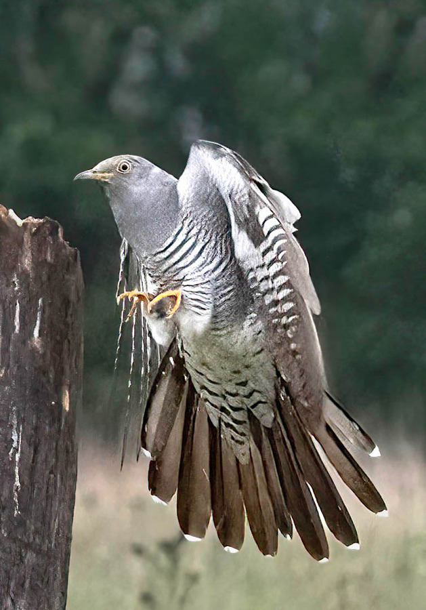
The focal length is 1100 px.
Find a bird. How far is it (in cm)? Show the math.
Location: (233, 357)
Endpoints: (193, 144), (318, 560)
Size in pixels = √((318 - 193)² + (560 - 144)²) = 434 px
Physical size ≈ 28.5 cm
Distance = focal length × physical size / size in pixels = 1100 × 28.5 / 434 = 72.2 cm
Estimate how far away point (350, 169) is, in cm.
93.1
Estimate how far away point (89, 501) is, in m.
0.890
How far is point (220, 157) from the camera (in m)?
0.684
